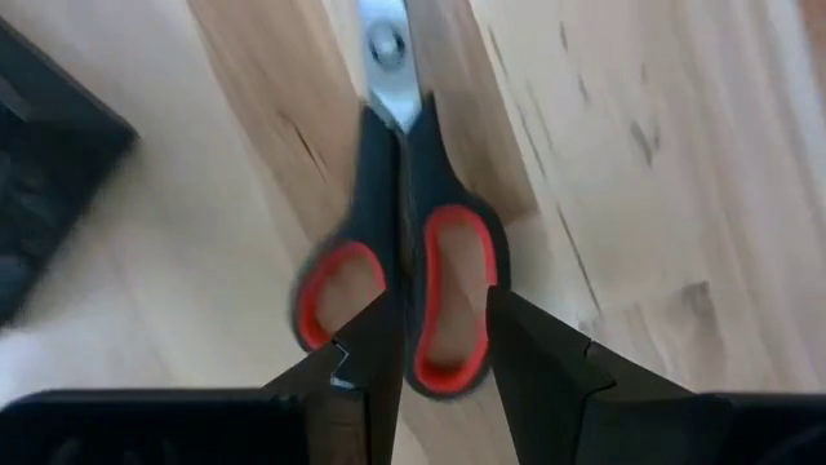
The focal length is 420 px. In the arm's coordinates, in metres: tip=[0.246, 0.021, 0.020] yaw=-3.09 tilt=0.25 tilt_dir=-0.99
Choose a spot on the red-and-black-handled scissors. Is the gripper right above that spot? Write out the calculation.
Red-and-black-handled scissors: at (413, 279)
Spot straight below the gripper: (458, 279)
Error right in the picture ≈ -0.015 m
Error up in the picture ≈ 0.001 m
Picture right, in the arm's axes = (cos(yaw), sin(yaw)) = (cos(-3.09), sin(-3.09)) = (-0.999, -0.052)
Picture up, in the arm's axes = (-sin(yaw), cos(yaw)) = (0.052, -0.999)
Move = error right · picture right + error up · picture up = -0.015 · (-0.999, -0.052) + 0.001 · (0.052, -0.999) = (0.015, 0.000) m
New position = tip + move = (0.246, 0.021) + (0.015, 0.000) = (0.261, 0.021) m
Length of the move = √(0.015² + 0.000²) = 0.015 m
Lined up (within 0.02 m)? 0.015 < 0.02, so yes
